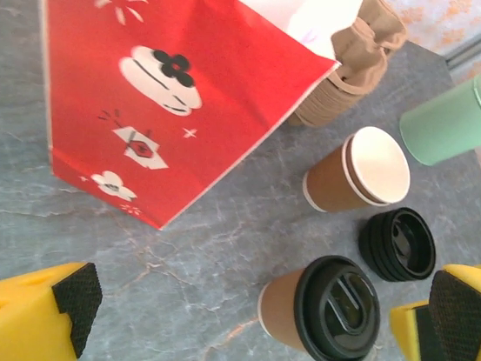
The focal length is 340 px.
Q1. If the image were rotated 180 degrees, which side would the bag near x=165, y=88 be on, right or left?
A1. Right

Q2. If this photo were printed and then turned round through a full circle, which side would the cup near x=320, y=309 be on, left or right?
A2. Right

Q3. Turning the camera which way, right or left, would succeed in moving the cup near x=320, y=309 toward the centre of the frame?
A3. Right

